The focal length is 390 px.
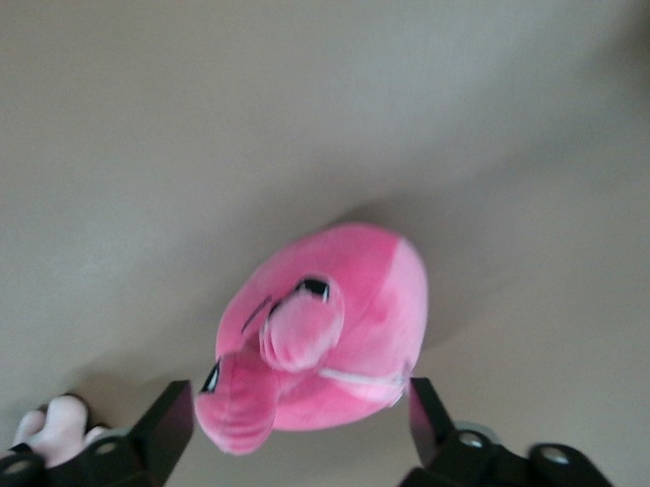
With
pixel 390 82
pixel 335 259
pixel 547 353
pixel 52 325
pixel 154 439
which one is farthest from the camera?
pixel 52 325

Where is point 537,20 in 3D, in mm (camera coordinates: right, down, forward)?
(162, -173, 300)

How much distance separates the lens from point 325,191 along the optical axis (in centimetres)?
35.8

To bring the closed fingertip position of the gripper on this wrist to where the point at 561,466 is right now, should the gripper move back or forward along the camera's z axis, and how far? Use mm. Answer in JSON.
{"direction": "back", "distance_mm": 71}

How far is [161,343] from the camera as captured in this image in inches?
16.85

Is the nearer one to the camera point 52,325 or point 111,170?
point 111,170

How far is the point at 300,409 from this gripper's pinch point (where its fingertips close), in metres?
0.101

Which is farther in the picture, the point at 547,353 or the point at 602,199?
the point at 547,353

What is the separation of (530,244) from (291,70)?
25.8 cm

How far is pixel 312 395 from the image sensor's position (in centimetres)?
24.9

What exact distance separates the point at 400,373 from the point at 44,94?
1.320 ft

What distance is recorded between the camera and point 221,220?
379 millimetres

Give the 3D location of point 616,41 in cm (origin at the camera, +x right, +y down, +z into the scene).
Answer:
(22.1, -15.6, 29.7)

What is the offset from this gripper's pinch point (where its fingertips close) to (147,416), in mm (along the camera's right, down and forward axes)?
(-46, -5, -40)

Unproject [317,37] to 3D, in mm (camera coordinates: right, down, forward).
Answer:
(-8, -172, 322)

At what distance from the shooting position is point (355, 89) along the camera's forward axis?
1.082ft

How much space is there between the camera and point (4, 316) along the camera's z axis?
444mm

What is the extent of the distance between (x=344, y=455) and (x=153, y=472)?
37.3 centimetres

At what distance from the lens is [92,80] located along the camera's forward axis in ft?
1.166

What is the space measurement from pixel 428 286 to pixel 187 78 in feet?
0.947

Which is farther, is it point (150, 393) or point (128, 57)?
point (150, 393)

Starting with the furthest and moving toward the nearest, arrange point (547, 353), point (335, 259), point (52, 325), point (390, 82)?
1. point (52, 325)
2. point (547, 353)
3. point (390, 82)
4. point (335, 259)

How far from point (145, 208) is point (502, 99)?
1.110 ft

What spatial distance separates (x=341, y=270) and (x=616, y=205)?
0.249 m

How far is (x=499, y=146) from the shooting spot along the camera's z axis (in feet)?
1.079

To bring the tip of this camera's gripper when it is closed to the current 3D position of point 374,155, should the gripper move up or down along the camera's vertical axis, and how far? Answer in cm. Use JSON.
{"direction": "up", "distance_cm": 13.8}

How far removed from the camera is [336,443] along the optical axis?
43.8 centimetres
